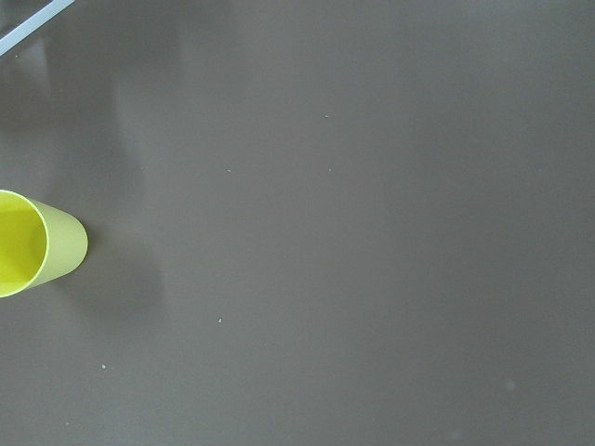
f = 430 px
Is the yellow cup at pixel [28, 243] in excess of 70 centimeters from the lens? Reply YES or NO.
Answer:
NO
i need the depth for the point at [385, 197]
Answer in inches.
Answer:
Estimated at 15.0 inches.
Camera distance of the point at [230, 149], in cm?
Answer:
Approximately 38.1 centimeters.
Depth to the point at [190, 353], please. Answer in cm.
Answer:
Depth: 37.2 centimeters.
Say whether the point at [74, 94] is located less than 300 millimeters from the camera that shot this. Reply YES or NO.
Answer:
NO
